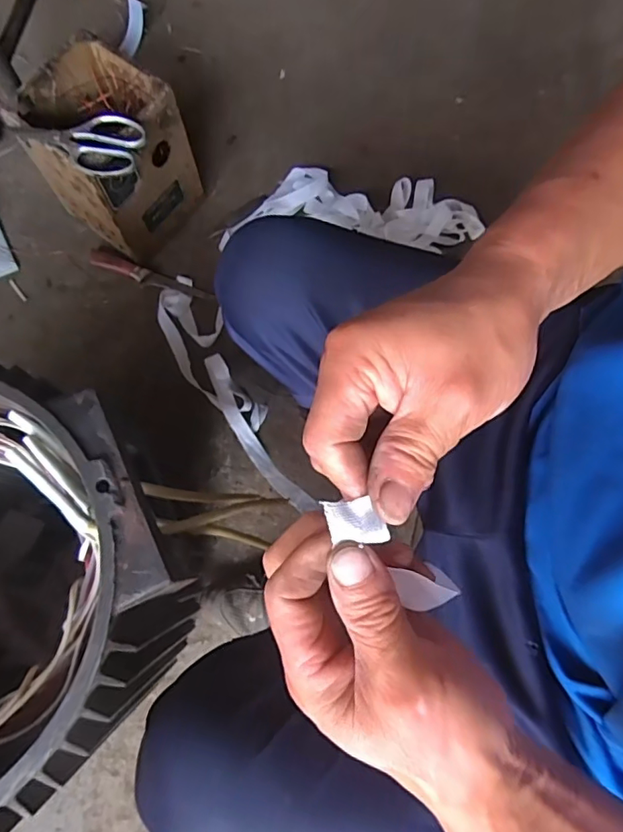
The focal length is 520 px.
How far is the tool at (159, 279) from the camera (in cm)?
93.9
